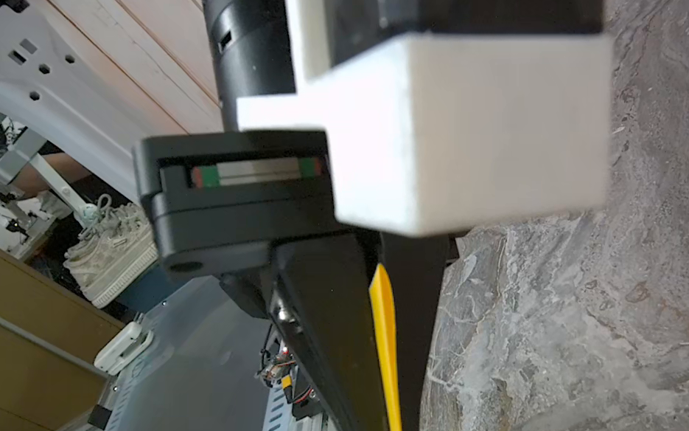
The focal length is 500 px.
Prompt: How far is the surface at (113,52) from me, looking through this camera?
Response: 75.9 cm

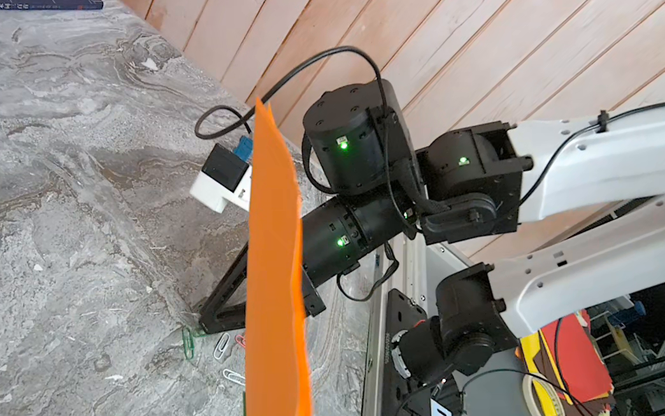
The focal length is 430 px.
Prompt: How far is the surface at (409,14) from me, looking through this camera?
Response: 60.8 cm

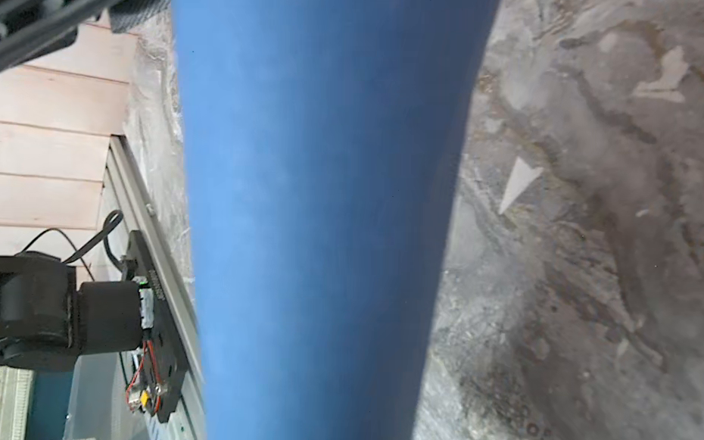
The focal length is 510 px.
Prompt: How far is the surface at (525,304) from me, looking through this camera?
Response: 17.3 cm

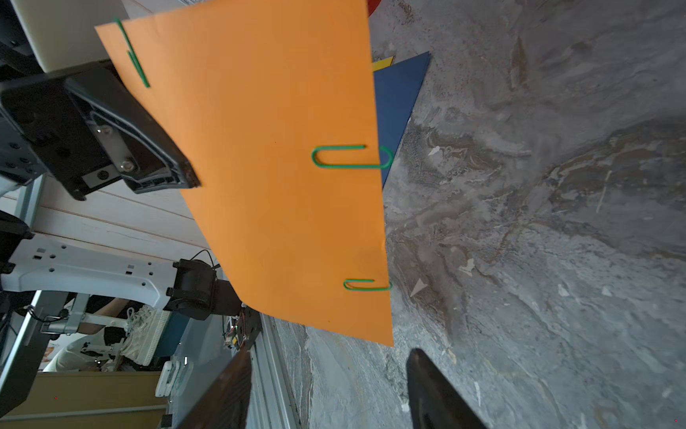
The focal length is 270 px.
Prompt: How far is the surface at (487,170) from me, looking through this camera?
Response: 23.5 cm

